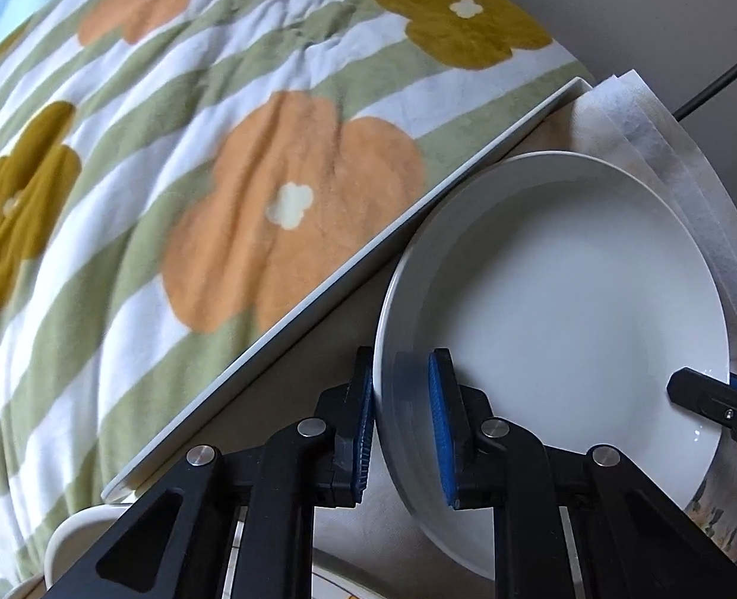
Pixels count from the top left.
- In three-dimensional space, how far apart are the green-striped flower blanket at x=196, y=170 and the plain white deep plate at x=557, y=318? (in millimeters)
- about 350 mm
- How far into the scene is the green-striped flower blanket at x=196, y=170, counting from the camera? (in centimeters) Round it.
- about 33 cm
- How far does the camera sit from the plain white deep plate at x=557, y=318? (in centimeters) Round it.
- about 14 cm
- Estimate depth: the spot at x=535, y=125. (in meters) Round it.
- about 0.13 m
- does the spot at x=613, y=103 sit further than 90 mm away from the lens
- yes
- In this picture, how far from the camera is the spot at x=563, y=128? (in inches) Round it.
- about 5 in
